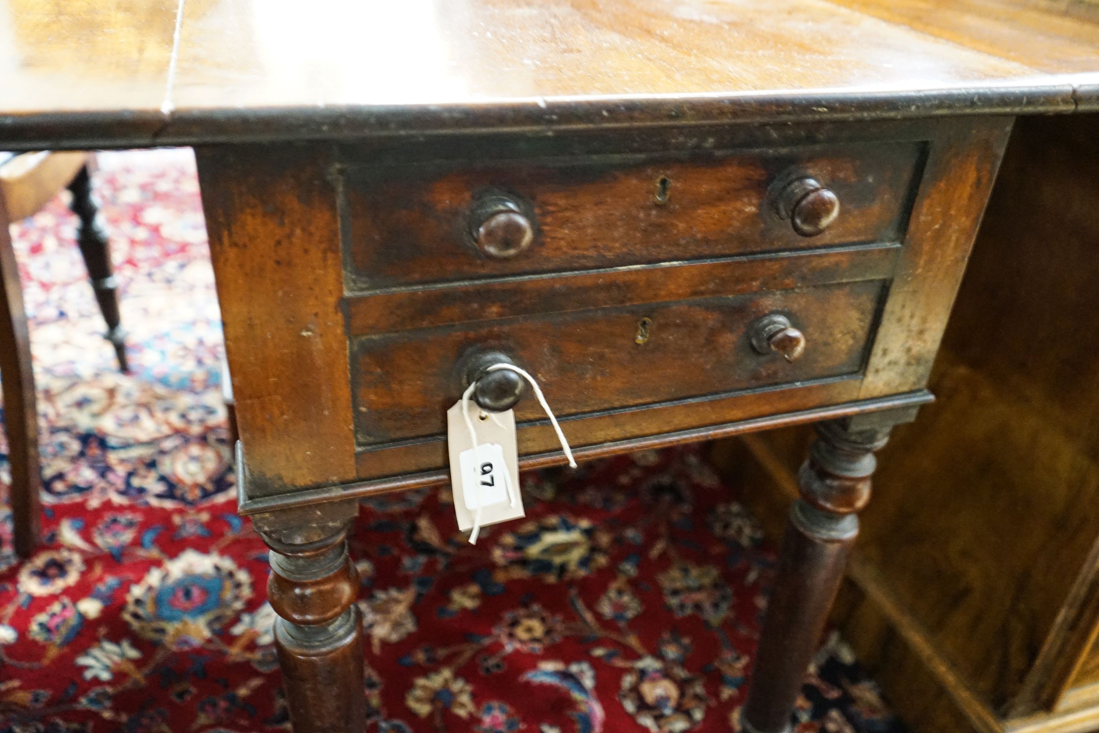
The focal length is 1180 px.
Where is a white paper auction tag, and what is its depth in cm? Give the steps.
Position in the image: (484, 466)
Edges: (475, 402), (490, 523)
Apparent span = sqrt((490 - 475)**2 + (523 - 402)**2) = 122 px
Actual span ~ 7.9 cm
Distance from the camera = focal length * actual span / apparent span = 1180 * 7.9 / 122 = 76.4 cm
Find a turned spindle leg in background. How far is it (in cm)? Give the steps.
Position in the image: (99, 261)
Edges: (81, 168), (125, 370)
Apparent span = sqrt((125 - 81)**2 + (370 - 168)**2) = 207 px
Actual span ~ 26.7 cm
Distance from the camera = focal length * actual span / apparent span = 1180 * 26.7 / 207 = 152.2 cm
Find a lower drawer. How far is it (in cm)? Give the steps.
Position in the image: (610, 354)
Edges: (355, 389), (874, 323)
Apparent span = sqrt((874 - 355)**2 + (389 - 323)**2) = 523 px
Actual span ~ 34.1 cm
Distance from the camera = focal length * actual span / apparent span = 1180 * 34.1 / 523 = 76.9 cm
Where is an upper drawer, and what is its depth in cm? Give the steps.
Position in the image: (614, 211)
Edges: (346, 229), (913, 185)
Apparent span = sqrt((913 - 346)**2 + (229 - 185)**2) = 569 px
Actual span ~ 34.1 cm
Distance from the camera = focal length * actual span / apparent span = 1180 * 34.1 / 569 = 70.7 cm
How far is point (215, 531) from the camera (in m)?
1.355
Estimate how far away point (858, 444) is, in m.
0.900
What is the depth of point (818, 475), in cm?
93.0
